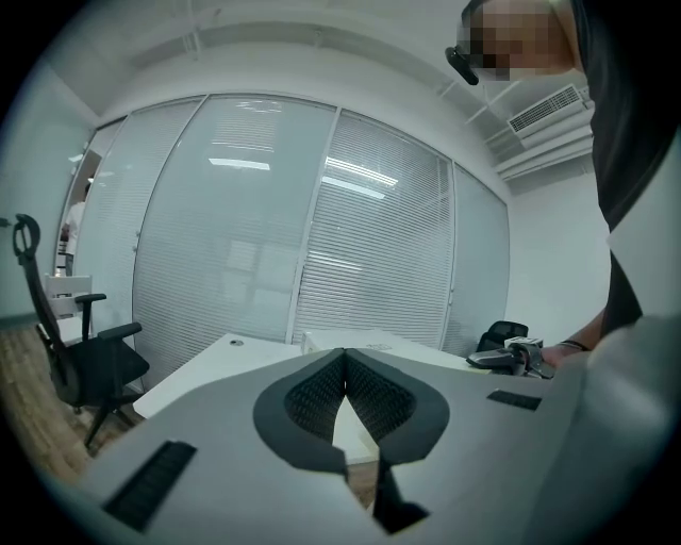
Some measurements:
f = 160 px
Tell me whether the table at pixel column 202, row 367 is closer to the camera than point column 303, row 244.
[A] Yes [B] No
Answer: [A] Yes
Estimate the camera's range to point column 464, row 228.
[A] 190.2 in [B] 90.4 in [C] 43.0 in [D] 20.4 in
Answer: [C] 43.0 in
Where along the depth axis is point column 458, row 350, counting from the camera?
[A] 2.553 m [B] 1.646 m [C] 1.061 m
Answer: [C] 1.061 m
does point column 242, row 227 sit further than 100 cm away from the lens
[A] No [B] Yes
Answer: [A] No
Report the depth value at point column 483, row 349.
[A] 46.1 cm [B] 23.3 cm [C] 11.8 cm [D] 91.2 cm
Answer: [D] 91.2 cm
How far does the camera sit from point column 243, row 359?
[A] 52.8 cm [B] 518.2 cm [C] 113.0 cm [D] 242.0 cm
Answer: [A] 52.8 cm
